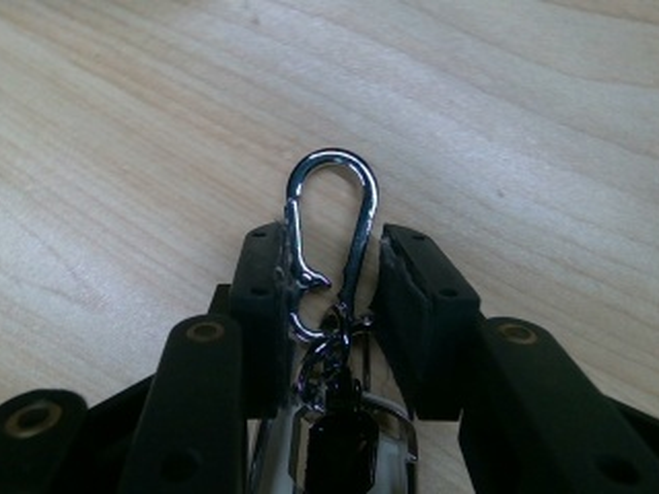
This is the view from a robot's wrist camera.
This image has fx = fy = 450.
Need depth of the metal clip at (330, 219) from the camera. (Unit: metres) 0.111 metres.
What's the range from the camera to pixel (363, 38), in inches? 4.4 inches or so.
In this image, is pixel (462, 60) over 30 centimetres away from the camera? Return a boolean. false
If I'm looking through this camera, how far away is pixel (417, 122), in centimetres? Maybe 11.2 centimetres.
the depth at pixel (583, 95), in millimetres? It's about 115 millimetres away.
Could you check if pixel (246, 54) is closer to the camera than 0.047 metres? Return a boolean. false
